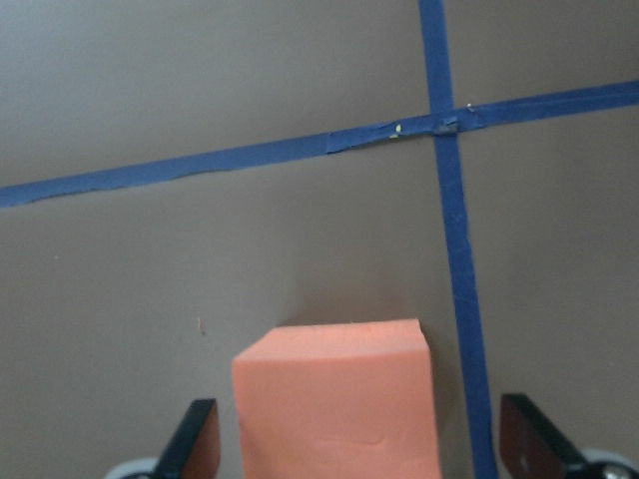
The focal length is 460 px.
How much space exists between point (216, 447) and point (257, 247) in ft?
0.28

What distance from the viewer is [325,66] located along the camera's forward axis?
202mm

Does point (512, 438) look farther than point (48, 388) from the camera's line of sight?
No

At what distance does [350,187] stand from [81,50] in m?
0.14

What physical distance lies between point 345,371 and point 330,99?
118mm

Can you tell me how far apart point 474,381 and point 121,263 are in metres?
0.16

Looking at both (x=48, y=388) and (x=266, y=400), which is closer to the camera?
(x=266, y=400)

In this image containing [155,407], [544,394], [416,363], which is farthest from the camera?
[155,407]

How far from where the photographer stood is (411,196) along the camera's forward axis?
195 mm

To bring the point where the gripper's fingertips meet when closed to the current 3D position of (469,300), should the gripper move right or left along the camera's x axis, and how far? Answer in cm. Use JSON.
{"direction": "right", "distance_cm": 4.9}

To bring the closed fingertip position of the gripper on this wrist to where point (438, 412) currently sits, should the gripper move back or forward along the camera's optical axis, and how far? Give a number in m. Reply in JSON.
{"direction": "forward", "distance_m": 0.031}

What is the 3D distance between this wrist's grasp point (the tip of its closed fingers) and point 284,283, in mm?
64

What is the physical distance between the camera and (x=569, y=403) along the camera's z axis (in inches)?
7.27

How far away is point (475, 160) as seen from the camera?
0.19 meters

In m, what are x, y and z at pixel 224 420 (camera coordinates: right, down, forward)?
(-0.043, 0.079, 0.204)

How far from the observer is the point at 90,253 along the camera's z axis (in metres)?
0.21

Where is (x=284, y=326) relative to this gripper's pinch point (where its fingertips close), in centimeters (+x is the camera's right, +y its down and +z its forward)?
(-2.8, -2.0, 4.1)

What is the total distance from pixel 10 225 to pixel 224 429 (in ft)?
0.46

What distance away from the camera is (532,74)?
0.19 m

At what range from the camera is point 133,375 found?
211 millimetres

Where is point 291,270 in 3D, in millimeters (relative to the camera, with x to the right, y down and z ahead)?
(-13, 13, 202)

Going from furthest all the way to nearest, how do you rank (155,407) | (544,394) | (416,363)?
(155,407)
(544,394)
(416,363)

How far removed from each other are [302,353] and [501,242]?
97 mm

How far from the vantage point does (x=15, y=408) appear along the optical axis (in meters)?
0.22

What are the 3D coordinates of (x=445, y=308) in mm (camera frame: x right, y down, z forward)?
(52, 28, 192)

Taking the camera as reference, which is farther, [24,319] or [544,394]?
[24,319]

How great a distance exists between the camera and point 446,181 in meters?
0.19
